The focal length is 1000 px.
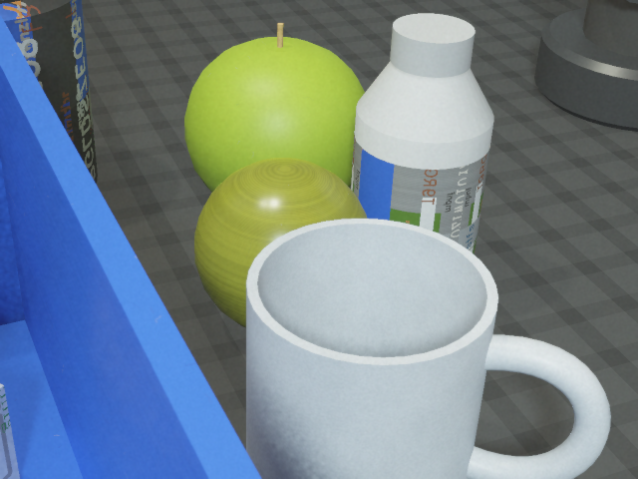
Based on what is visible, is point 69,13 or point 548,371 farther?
point 69,13

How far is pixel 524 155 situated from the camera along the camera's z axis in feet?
1.704

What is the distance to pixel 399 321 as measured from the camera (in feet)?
1.074

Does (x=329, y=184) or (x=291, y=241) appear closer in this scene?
(x=291, y=241)

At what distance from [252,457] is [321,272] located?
0.061m

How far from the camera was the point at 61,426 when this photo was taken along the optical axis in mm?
334

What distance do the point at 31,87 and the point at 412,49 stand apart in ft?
0.454

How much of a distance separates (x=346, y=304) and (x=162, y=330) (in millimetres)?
140

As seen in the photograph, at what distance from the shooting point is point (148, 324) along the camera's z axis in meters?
0.193

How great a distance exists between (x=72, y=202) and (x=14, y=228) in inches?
5.08

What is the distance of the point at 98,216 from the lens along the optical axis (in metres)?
0.226

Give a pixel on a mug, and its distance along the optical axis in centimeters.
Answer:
(391, 399), 26.0 centimeters

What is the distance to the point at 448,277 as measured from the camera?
0.307 m

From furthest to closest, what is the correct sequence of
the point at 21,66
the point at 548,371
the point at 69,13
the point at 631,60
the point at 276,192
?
the point at 631,60, the point at 69,13, the point at 276,192, the point at 21,66, the point at 548,371

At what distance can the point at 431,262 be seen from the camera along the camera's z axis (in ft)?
1.016

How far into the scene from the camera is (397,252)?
31.4 cm

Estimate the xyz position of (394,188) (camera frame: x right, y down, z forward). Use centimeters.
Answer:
(2.8, -1.9, 37.3)

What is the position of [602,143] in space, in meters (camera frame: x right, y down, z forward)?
(0.152, -0.051, 0.534)
